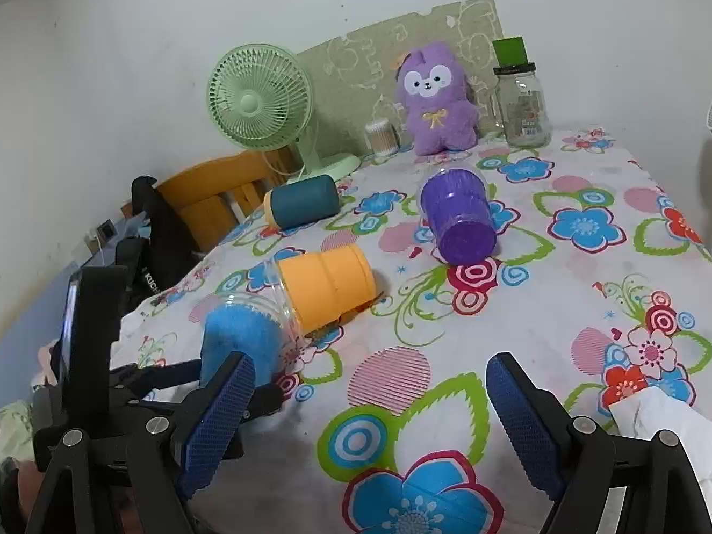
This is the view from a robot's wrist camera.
Query: Would a coin placed midway between the orange cup seen at (329, 283) and the purple cup seen at (454, 203) be on the left of the purple cup seen at (454, 203) in the photo? Format: JSON
Result: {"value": "yes"}
Query: Measuring horizontal pixel position from the image's left edge, is the orange cup seen at (329, 283) nearer to that edge than the purple cup seen at (454, 203)? Format: JSON
Result: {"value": "yes"}
